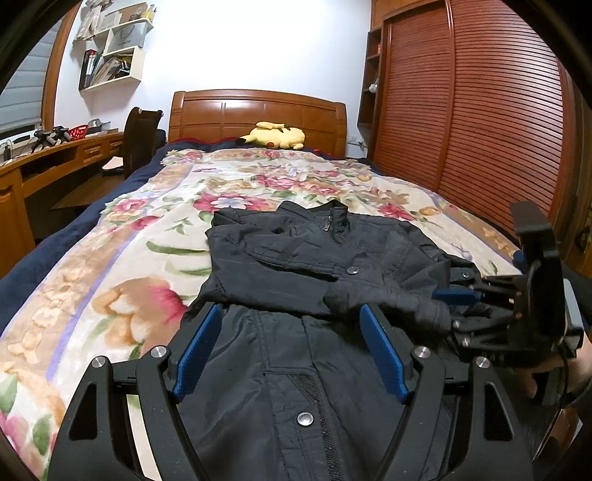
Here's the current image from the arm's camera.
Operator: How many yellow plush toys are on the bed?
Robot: Just one
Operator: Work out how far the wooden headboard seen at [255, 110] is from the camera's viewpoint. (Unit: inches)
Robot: 55.5 inches
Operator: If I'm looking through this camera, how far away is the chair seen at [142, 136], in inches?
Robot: 35.0 inches
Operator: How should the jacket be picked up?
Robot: Grip a fold of the fabric firmly and lift it slowly so it doesn't snag.
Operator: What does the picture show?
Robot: A bedroom seen from a gripper's camera, with a dark jacket lying on a bed with a floral cover and wooden furniture around it.
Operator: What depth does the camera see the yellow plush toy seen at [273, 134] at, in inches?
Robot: 53.3 inches
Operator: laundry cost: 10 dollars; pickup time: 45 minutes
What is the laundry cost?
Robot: The laundry cost is 10 dollars.
